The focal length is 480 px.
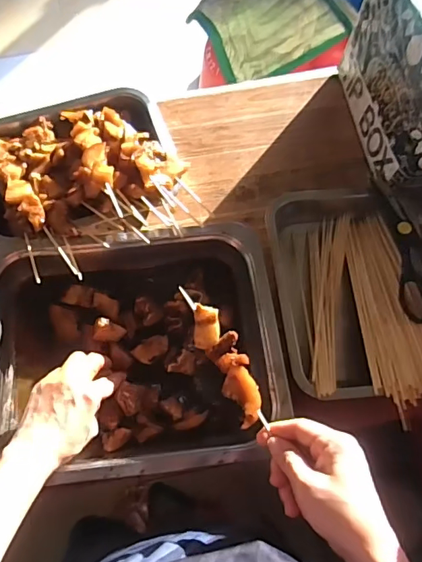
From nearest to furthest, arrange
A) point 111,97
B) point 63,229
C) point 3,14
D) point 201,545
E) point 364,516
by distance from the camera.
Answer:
point 364,516 < point 201,545 < point 63,229 < point 111,97 < point 3,14

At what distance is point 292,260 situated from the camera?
2.080 feet

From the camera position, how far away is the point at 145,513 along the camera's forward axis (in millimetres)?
1242

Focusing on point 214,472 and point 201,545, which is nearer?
point 201,545

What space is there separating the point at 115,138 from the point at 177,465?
0.402m

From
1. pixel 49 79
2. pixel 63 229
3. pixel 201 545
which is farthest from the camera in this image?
pixel 49 79

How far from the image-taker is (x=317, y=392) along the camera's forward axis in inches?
21.10

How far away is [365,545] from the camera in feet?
1.157

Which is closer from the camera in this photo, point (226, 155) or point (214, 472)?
point (226, 155)

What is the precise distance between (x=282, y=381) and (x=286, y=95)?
45.3cm

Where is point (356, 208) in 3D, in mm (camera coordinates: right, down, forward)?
(193, -97, 672)

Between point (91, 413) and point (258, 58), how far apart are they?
115.7cm

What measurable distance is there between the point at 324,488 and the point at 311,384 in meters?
0.175

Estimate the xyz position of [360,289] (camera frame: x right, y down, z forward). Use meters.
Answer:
(0.182, 0.011, 0.615)

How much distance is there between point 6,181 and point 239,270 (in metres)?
0.313

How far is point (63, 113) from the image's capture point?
635mm

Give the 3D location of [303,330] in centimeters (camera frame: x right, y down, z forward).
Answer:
(10.7, 5.9, 57.7)

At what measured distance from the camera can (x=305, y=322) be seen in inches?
22.96

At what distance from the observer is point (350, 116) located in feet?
2.475

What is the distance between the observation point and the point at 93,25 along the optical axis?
2095 millimetres

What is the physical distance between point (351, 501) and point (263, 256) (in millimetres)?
295

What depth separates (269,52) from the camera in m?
1.328

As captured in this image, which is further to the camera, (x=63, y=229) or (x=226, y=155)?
(x=226, y=155)
